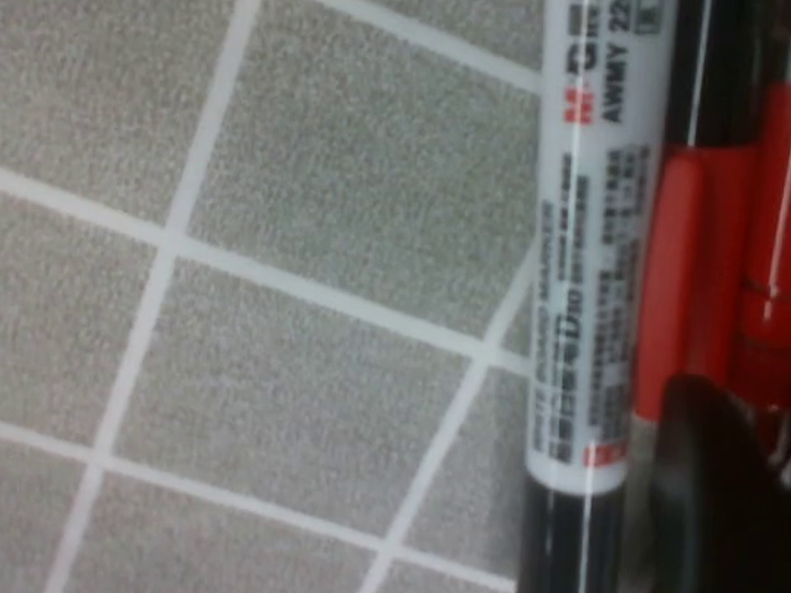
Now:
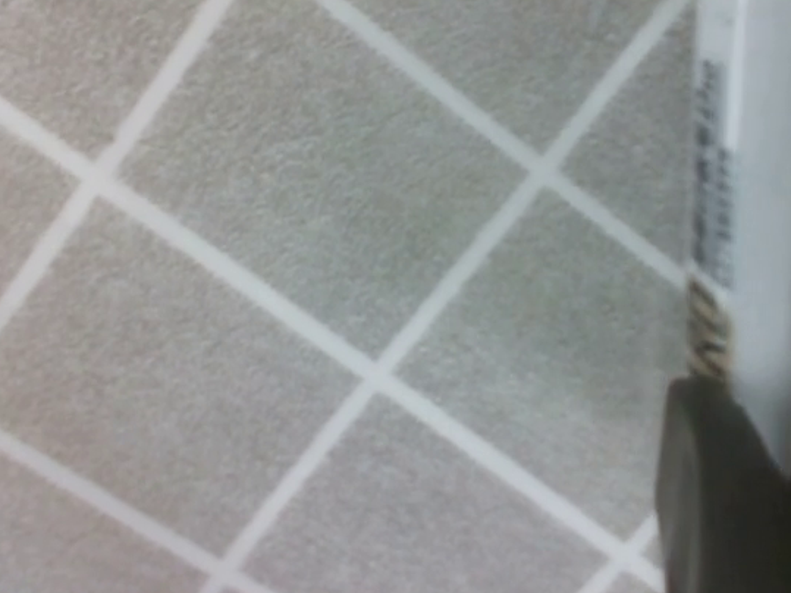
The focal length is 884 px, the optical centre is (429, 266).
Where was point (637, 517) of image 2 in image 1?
[170, 193]
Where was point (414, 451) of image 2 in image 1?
out of view
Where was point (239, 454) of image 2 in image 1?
out of view
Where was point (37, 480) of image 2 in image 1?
out of view
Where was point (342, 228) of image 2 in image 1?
out of view
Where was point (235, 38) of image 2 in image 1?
out of view
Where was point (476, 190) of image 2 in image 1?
out of view
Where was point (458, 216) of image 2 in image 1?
out of view
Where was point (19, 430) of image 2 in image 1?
out of view
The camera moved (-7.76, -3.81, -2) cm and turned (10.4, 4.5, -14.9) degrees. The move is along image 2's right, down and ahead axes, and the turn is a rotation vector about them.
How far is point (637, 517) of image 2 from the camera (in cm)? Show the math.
Same point in image 1: (170, 193)
Lens distortion: small
Corrected for the turn = (170, 193) rotated by (-10.4, -4.5, 14.9) degrees = (102, 278)
Parallax in x = 102 - 637 = -535 px
Pixels from centre = 102 - 429 = -327 px
Depth = (focal length · move right - pixels from centre · move ahead) / parallax = (884 · (-7.76) - (-327) · (-2)) / (-535) = (-6859.84 - 654) / (-535) = -7513.84 / (-535) = 14.0 cm
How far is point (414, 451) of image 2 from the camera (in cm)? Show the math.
Same point in image 1: out of view, so can't triangulate
Depth by eye ≈ 13.8 cm
